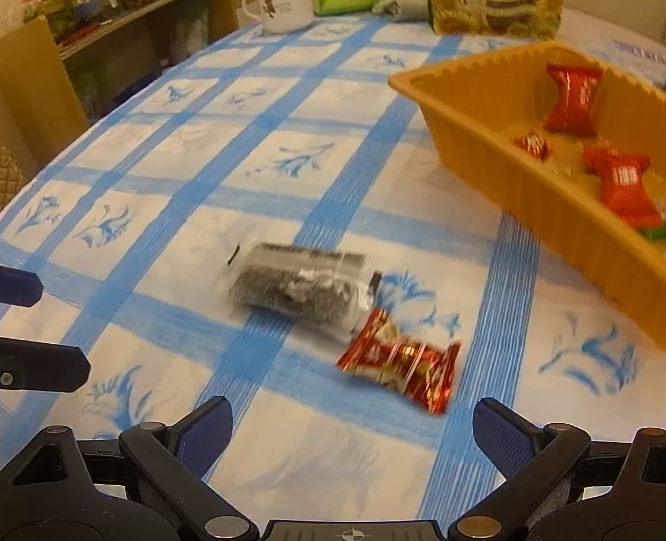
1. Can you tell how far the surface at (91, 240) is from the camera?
31 cm
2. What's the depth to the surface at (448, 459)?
17 cm
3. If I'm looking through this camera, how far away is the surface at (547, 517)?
5 cm
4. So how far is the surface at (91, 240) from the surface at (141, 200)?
5 cm
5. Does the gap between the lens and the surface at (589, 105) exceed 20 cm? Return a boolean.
True
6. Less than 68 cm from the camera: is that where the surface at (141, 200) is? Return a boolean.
True
